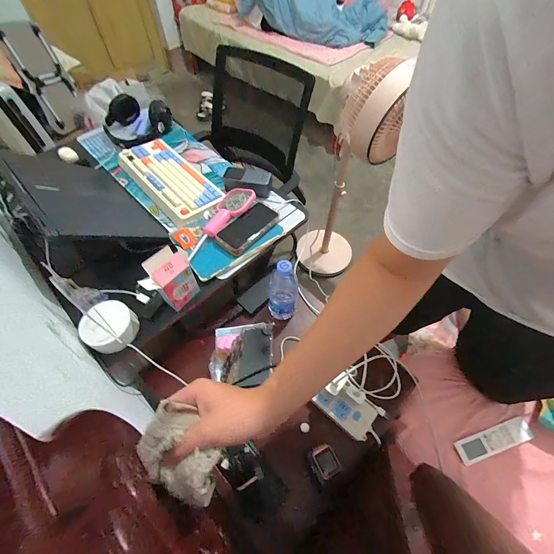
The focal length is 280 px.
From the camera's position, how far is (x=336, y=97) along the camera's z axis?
5.697 ft

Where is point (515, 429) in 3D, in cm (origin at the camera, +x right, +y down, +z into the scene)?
(56.3, 36.0, 65.8)

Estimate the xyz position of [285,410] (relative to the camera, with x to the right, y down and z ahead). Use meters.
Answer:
(0.010, 0.154, 0.320)

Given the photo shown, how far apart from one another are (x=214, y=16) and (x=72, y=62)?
3.383 feet

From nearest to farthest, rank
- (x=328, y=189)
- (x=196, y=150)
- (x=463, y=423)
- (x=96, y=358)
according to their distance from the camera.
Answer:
(x=96, y=358), (x=463, y=423), (x=196, y=150), (x=328, y=189)

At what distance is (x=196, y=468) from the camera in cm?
27.9

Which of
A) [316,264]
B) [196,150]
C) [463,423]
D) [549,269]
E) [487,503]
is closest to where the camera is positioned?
[549,269]

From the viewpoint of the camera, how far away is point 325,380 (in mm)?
338

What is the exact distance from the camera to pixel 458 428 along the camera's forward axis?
2.205 ft

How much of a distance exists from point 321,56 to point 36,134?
5.718ft

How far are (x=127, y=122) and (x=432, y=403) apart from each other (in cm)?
122.7

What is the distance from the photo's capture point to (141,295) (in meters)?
0.586

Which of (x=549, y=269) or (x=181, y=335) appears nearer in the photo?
(x=549, y=269)

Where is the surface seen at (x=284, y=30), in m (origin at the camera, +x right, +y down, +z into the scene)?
(0.045, -1.574, 1.775)

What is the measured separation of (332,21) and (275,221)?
1.961m

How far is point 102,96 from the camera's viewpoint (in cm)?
151.7

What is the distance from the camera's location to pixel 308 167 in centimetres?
186.5

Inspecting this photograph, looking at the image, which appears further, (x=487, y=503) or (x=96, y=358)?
(x=487, y=503)

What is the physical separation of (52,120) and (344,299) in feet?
7.004

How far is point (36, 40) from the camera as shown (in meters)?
1.378

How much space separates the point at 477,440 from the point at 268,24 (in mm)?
2337

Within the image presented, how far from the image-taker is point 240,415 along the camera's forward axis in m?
0.306

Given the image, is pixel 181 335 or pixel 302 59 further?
pixel 302 59
